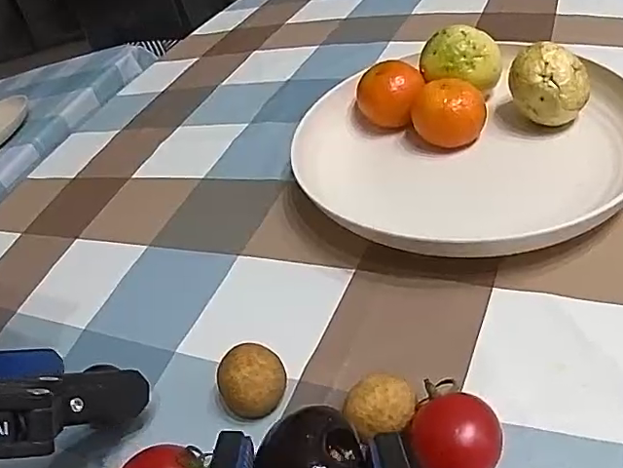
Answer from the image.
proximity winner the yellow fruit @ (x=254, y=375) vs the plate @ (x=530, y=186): The yellow fruit
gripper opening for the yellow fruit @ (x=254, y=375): 2.8 cm
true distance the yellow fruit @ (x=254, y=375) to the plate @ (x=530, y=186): 17.9 cm
